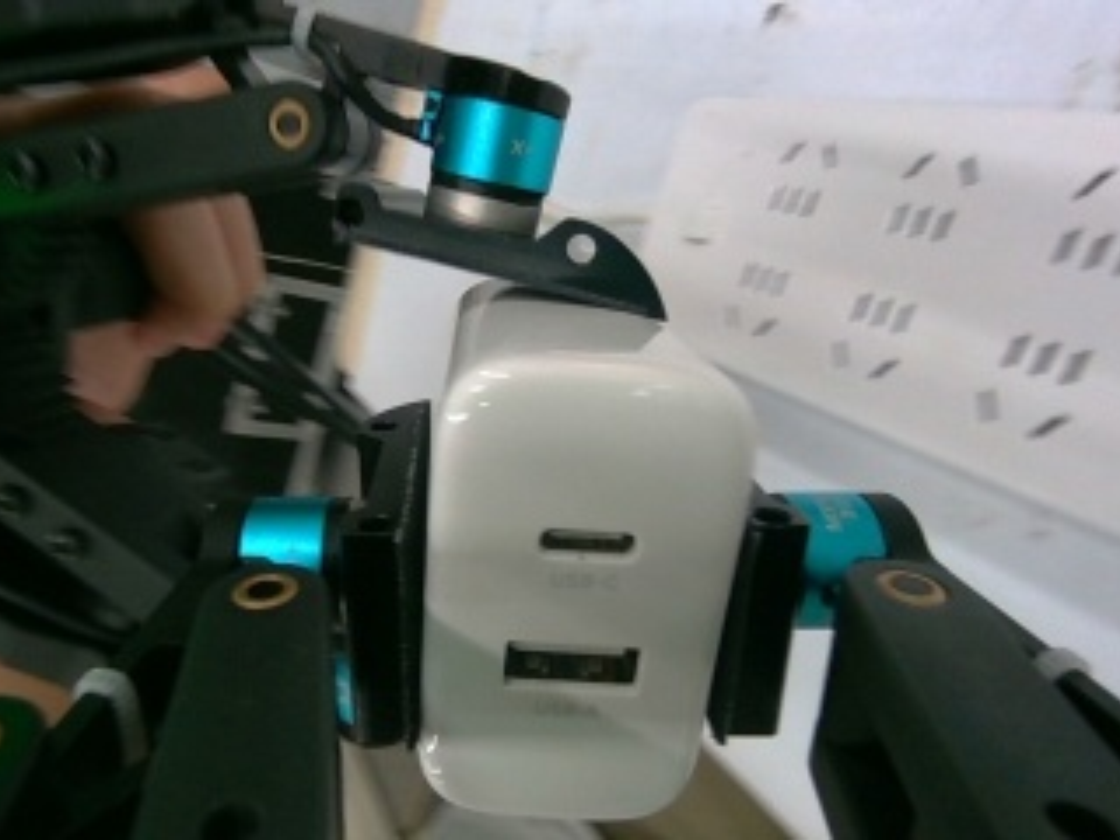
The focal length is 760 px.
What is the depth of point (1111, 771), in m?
0.051
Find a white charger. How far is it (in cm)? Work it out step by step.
Position in the image: (586, 596)
Edges: (428, 533), (729, 599)
Size in the image = sqrt((729 - 428)**2 + (599 - 533)**2) = 308 px
Real size ~ 3.2 cm
Distance from the camera = focal length * real size / size in the image = 760 * 3.2 / 308 = 7.9 cm
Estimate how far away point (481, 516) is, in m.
0.076
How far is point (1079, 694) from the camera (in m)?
0.064
